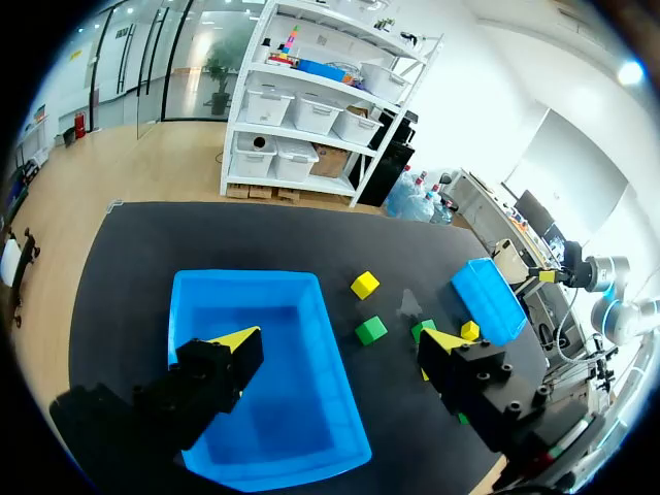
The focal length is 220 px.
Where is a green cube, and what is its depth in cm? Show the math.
Position in the image: (372, 329)
Endpoints: (359, 337), (382, 323)
Span in pixels = √((382 - 359)² + (337 - 323)²) = 27 px
Physical span ≈ 3.9 cm
Distance = focal length × physical span / span in pixels = 220 × 3.9 / 27 = 31.8 cm
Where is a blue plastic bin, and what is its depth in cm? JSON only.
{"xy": [482, 288], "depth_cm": 41.9}
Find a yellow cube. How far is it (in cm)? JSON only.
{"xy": [365, 284], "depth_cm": 34.8}
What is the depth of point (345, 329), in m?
0.309
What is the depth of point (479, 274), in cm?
56.0
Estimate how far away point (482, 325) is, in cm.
41.2
